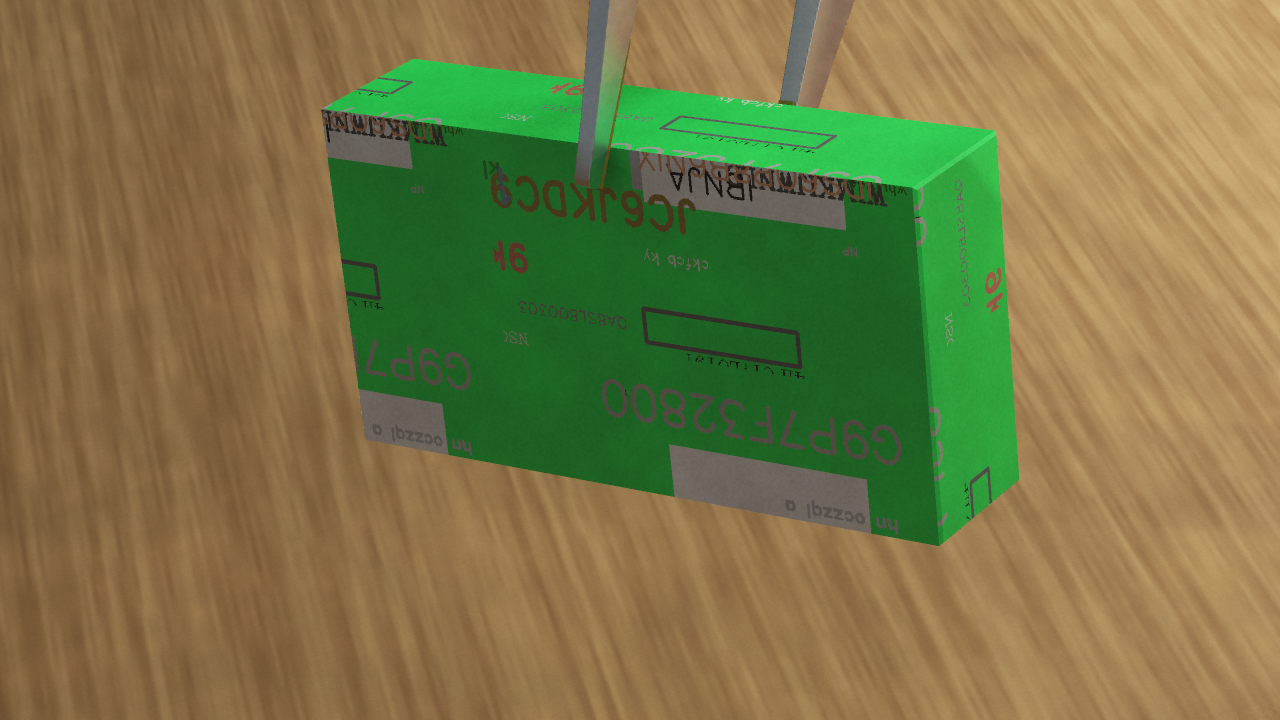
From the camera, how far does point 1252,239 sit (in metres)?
1.45

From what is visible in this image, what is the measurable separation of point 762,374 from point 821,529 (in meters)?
0.33

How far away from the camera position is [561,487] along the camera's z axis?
52.68 inches

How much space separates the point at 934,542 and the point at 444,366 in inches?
5.57

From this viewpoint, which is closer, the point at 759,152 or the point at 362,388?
the point at 759,152

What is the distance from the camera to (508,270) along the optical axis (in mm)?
1015

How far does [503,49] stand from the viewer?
5.360ft

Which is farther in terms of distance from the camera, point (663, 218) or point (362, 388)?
point (362, 388)

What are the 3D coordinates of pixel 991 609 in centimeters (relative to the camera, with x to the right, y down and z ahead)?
(10.7, 7.6, 125.8)

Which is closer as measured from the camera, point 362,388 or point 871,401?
point 871,401

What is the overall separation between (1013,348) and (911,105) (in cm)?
19.3

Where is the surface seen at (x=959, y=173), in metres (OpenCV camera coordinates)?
(0.074, -0.043, 0.955)

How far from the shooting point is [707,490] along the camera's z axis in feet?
3.30

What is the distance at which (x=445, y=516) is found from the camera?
4.354 feet

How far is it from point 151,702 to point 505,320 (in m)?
0.28

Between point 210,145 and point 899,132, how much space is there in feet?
2.11

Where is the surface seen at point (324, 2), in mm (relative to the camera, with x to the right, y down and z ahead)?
(-129, -146, 1685)

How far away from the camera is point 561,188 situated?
3.267 feet

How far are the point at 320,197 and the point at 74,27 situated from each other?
20.0cm

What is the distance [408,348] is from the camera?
41.08 inches

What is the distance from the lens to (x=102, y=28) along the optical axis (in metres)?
1.68
